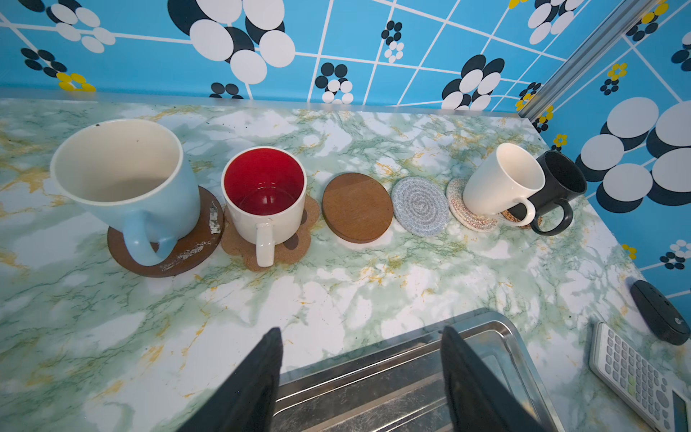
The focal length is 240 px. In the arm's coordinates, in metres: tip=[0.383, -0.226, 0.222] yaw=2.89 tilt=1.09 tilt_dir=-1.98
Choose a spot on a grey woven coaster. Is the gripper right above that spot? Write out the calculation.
Grey woven coaster: pixel (421, 206)
Going straight down, the gripper lands at: (301, 363)
Offset right in the image: about 0.169 m
Offset up in the image: about 0.211 m
Image right, in the arm's axes = (cos(yaw), sin(yaw)) = (cos(2.89), sin(2.89)) = (-0.969, 0.249)
Image up, in the arm's axes = (-sin(yaw), cos(yaw)) = (-0.249, -0.969)
Move = offset right * image right + offset up * image up = 0.169 * (-0.969, 0.249) + 0.211 * (-0.249, -0.969) = (-0.216, -0.162) m
Target = tip + move = (0.383, -0.226) + (-0.216, -0.162) = (0.167, -0.388) m
Length of the move = sqrt((-0.216)^2 + (-0.162)^2) = 0.270 m
Lined up (within 0.02 m)? 0.270 >= 0.02, so no
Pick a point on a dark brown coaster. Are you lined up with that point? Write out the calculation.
Dark brown coaster: pixel (356, 201)
Going straight down, the gripper lands at: (301, 363)
Offset right in the image: about 0.057 m
Offset up in the image: about 0.197 m
Image right, in the arm's axes = (cos(yaw), sin(yaw)) = (cos(2.89), sin(2.89)) = (-0.969, 0.249)
Image up, in the arm's axes = (-sin(yaw), cos(yaw)) = (-0.249, -0.969)
Move = offset right * image right + offset up * image up = 0.057 * (-0.969, 0.249) + 0.197 * (-0.249, -0.969) = (-0.104, -0.177) m
Target = tip + move = (0.383, -0.226) + (-0.104, -0.177) = (0.279, -0.403) m
Length of the move = sqrt((-0.104)^2 + (-0.177)^2) = 0.205 m
Lined up (within 0.02 m)? 0.205 >= 0.02, so no
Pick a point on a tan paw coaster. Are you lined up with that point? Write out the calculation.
Tan paw coaster: pixel (289, 251)
Going straight down, the gripper lands at: (301, 363)
Offset right in the image: about -0.031 m
Offset up in the image: about 0.116 m
Image right, in the arm's axes = (cos(yaw), sin(yaw)) = (cos(2.89), sin(2.89)) = (-0.969, 0.249)
Image up, in the arm's axes = (-sin(yaw), cos(yaw)) = (-0.249, -0.969)
Move = offset right * image right + offset up * image up = -0.031 * (-0.969, 0.249) + 0.116 * (-0.249, -0.969) = (0.001, -0.120) m
Target = tip + move = (0.383, -0.226) + (0.001, -0.120) = (0.384, -0.346) m
Length of the move = sqrt(0.001^2 + (-0.120)^2) = 0.120 m
Lined up (within 0.02 m)? 0.120 >= 0.02, so no
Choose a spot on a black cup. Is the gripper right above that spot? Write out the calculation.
Black cup: pixel (567, 189)
Going straight down, the gripper lands at: (301, 363)
Offset right in the image: about 0.361 m
Offset up in the image: about 0.210 m
Image right, in the arm's axes = (cos(yaw), sin(yaw)) = (cos(2.89), sin(2.89)) = (-0.969, 0.249)
Image up, in the arm's axes = (-sin(yaw), cos(yaw)) = (-0.249, -0.969)
Move = offset right * image right + offset up * image up = 0.361 * (-0.969, 0.249) + 0.210 * (-0.249, -0.969) = (-0.402, -0.114) m
Target = tip + move = (0.383, -0.226) + (-0.402, -0.114) = (-0.019, -0.340) m
Length of the move = sqrt((-0.402)^2 + (-0.114)^2) = 0.418 m
Lined up (within 0.02 m)? 0.418 >= 0.02, so no
